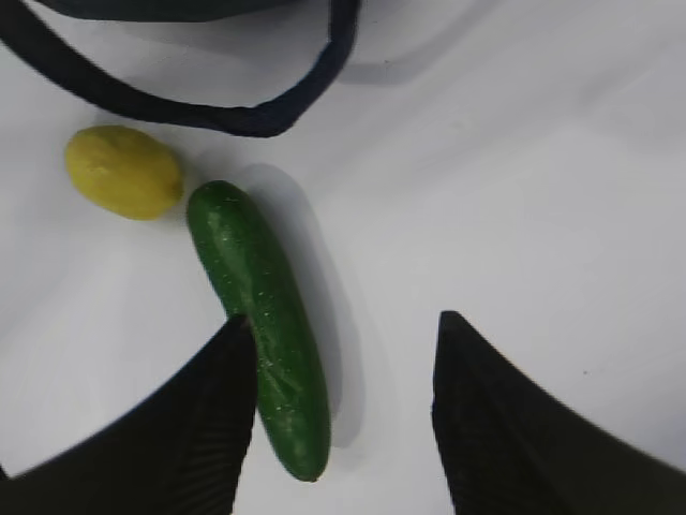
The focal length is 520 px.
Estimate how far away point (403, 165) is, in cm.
31.4
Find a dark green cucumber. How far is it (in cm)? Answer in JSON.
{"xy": [248, 269], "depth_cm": 28.8}
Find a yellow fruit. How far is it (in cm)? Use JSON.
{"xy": [123, 173], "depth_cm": 30.2}
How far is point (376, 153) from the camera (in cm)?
31.6
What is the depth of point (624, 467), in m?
0.065
